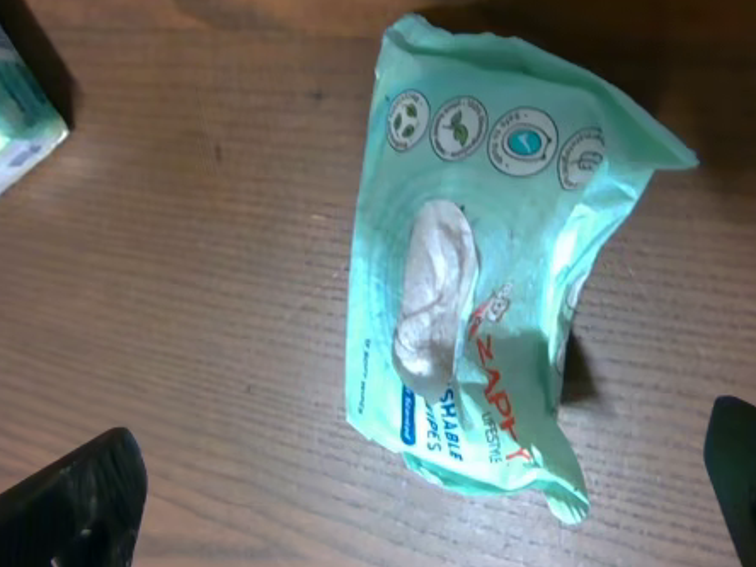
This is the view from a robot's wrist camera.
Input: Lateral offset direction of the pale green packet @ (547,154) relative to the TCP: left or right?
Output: right
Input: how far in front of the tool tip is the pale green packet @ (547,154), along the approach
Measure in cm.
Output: 4
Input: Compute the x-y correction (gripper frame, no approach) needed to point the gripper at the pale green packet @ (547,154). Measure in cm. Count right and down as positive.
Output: 3, -4
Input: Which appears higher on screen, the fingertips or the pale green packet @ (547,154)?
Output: the pale green packet @ (547,154)
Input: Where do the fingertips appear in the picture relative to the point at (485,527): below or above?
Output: above
